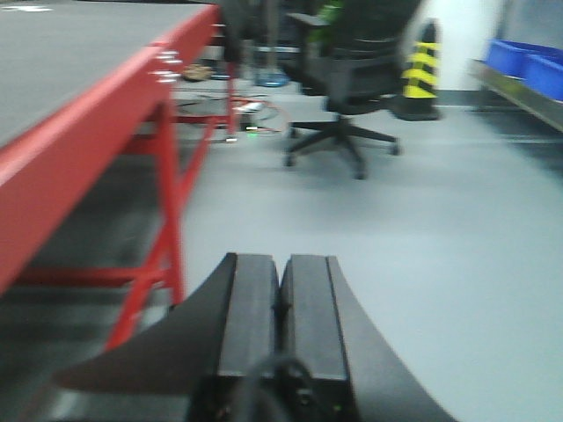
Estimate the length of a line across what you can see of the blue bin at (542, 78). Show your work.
Actual size ≈ 18.4 cm
Edge pixels: (542, 93), (544, 56)
Apparent size = √((544 − 542)² + (93 − 56)²) = 37 px
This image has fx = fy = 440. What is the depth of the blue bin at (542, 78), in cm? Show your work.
Distance = focal length × actual size ÷ apparent size = 440 × 18.4 ÷ 37 = 218.8 cm
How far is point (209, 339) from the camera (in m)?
0.084
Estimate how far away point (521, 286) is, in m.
1.437
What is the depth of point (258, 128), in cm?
260.8
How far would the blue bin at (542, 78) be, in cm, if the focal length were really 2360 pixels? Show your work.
Distance = focal length × actual size ÷ apparent size = 2360 × 18.4 ÷ 37 = 1173.6 cm
